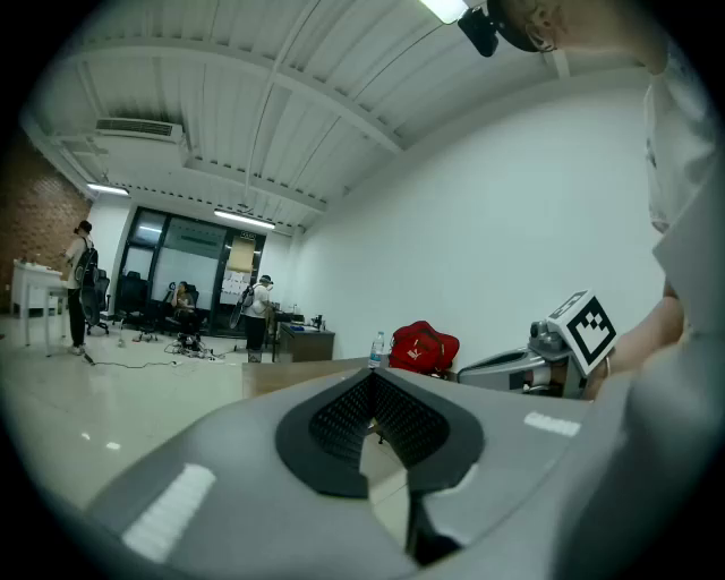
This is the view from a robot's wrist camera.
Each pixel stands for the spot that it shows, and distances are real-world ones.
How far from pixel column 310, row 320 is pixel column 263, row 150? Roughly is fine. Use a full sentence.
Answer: The estimated distance from pixel column 310, row 320 to pixel column 263, row 150 is 2.5 meters.
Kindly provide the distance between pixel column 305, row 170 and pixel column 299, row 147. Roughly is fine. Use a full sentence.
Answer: Pixel column 305, row 170 and pixel column 299, row 147 sit about 0.4 meters from each other.
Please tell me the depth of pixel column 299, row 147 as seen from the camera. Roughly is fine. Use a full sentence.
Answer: The distance from the camera to pixel column 299, row 147 is 1.7 meters.
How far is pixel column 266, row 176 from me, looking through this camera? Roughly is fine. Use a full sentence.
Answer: Along the camera's viewing axis, pixel column 266, row 176 is 2.2 meters out.
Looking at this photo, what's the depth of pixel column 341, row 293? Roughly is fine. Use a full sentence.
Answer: Pixel column 341, row 293 is at a depth of 2.0 meters.
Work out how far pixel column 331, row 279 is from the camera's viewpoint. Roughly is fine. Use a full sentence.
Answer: The camera sees pixel column 331, row 279 at a depth of 2.2 meters.
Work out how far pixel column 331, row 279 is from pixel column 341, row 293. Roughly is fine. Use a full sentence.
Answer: The Euclidean distance from pixel column 331, row 279 to pixel column 341, row 293 measures 0.3 meters.
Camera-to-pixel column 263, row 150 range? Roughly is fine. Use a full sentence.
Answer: From the lens, pixel column 263, row 150 is about 1.7 meters away.
